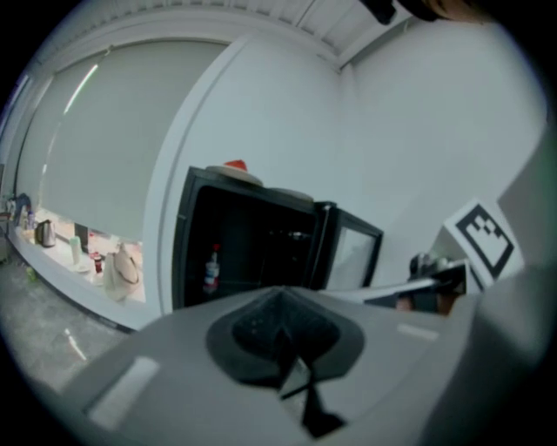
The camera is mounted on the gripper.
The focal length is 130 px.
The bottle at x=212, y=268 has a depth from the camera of 498 mm.
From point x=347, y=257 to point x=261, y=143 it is 692 mm.
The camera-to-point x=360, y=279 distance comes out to 522 mm.
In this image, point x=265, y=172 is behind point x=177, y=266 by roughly 431 mm.
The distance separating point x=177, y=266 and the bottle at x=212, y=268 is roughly 284 mm.
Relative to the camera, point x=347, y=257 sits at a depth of 440 mm.
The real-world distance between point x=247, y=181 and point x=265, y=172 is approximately 420 mm.
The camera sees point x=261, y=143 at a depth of 647 mm.
